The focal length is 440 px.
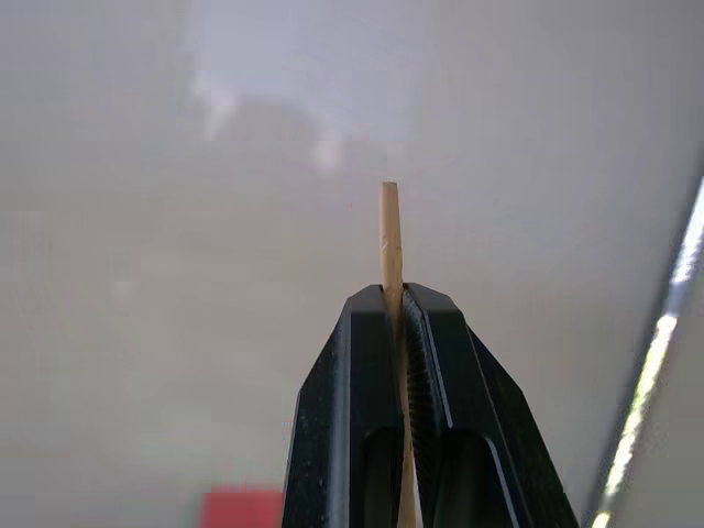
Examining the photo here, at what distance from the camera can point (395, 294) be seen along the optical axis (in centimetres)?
9.4

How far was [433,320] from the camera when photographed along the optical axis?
7.6 cm

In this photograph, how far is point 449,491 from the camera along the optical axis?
0.07m

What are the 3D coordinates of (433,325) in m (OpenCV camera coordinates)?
(0.014, 0.010, 0.075)

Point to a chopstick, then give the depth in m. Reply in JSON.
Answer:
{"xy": [391, 237], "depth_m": 0.105}

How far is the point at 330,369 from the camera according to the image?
2.68 inches

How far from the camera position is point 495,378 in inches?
2.67

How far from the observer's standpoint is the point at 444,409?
63 mm

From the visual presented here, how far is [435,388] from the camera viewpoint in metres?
0.07

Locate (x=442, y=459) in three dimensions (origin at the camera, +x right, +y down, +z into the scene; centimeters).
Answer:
(1.3, 2.8, 6.3)

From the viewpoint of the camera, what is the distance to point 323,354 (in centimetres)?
7.1
